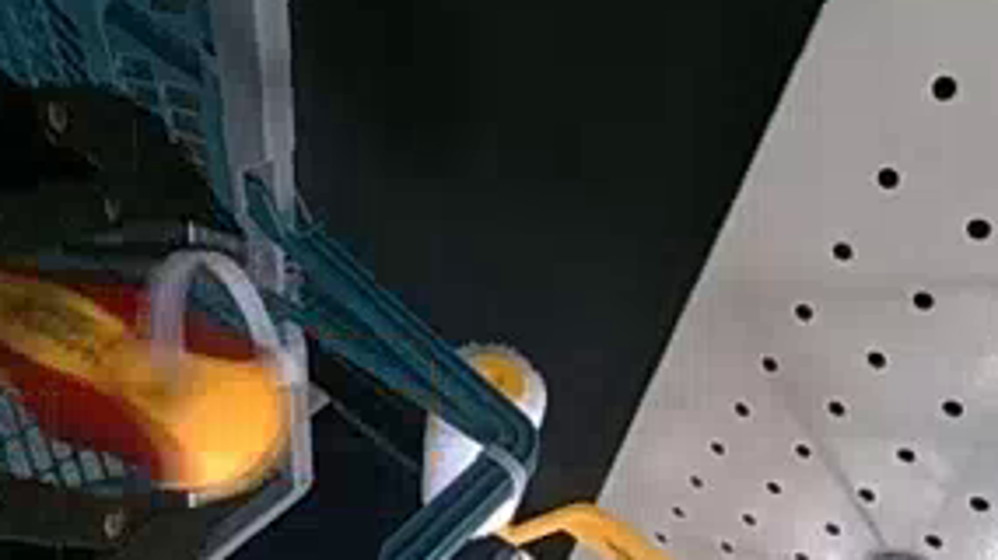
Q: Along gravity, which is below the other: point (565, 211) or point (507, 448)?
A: point (565, 211)
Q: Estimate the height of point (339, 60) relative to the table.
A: 0.00 meters
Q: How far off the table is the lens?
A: 0.23 meters
